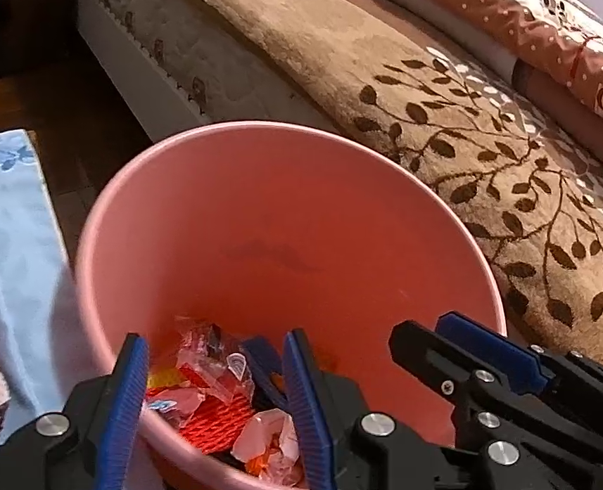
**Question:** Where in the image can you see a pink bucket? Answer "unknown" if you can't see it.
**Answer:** (x=284, y=220)

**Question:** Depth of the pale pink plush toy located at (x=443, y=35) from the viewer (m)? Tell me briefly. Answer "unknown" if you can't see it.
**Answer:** unknown

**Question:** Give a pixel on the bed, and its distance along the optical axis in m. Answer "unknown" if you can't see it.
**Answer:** (x=460, y=107), 0.397 meters

